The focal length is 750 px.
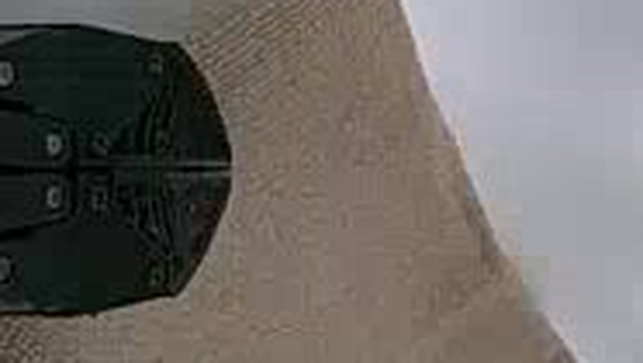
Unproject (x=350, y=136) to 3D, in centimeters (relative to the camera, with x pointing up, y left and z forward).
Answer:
(1.5, -1.1, 26.0)

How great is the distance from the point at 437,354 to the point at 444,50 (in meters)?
0.135

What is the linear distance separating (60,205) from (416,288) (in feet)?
0.606

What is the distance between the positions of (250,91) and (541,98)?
0.620 feet

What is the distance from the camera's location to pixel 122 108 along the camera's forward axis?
164 mm

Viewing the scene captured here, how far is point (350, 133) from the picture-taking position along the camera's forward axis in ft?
0.851

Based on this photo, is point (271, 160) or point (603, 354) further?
point (603, 354)

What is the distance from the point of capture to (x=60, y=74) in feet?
0.503

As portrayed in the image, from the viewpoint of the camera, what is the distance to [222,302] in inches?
9.94

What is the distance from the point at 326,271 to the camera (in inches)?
10.94

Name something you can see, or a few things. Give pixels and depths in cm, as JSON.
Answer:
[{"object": "towel", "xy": [354, 209], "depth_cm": 27.5}]

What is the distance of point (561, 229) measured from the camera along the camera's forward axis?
42.6 cm

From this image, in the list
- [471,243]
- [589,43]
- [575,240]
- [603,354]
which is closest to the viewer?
[471,243]

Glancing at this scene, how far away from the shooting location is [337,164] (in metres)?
0.261

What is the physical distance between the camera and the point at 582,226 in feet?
1.464

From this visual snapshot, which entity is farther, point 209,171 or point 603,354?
point 603,354

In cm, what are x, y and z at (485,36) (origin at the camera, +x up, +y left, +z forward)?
(6.2, -7.0, 31.3)
